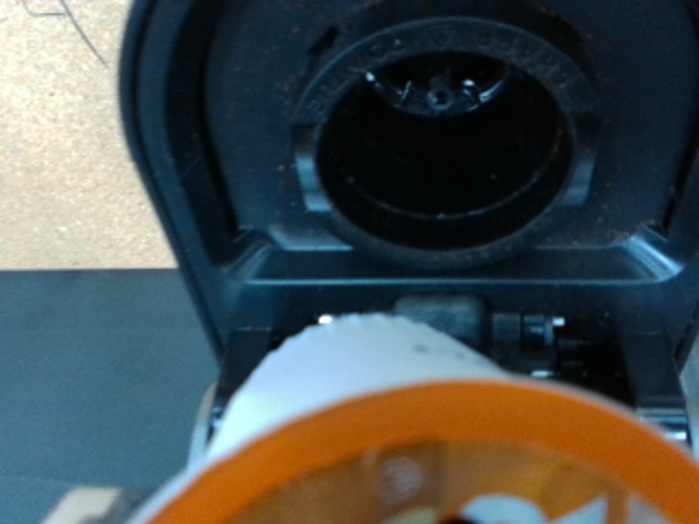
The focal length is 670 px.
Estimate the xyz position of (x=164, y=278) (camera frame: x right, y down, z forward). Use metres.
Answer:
(-0.167, 0.015, 0.572)

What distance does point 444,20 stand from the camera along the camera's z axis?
106 millimetres

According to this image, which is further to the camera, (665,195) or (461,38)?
(665,195)

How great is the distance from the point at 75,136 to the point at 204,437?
379 millimetres

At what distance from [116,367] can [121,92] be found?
0.430 meters

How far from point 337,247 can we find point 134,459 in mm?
360

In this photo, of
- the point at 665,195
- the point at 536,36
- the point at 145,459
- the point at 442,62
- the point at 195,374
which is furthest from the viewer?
the point at 195,374

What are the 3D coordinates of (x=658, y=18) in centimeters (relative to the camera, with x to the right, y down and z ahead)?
(4.9, -4.0, 11.1)

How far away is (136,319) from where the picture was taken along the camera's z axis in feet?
1.777

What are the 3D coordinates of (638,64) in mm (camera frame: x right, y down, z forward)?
(49, -34, 118)

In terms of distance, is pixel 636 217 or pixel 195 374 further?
pixel 195 374

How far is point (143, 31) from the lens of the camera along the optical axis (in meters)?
0.110

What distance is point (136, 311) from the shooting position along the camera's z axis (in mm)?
548

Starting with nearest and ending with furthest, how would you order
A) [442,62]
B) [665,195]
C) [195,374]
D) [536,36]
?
[536,36] → [665,195] → [442,62] → [195,374]

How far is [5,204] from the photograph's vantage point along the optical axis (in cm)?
53.3

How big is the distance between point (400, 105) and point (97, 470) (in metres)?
0.384

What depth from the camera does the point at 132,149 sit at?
12.7cm

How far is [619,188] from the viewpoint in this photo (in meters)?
0.138

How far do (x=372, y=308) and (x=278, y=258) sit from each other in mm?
26

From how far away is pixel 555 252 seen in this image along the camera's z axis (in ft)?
0.494

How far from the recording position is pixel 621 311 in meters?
0.154

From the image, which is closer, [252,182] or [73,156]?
[252,182]

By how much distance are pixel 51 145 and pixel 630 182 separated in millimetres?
451
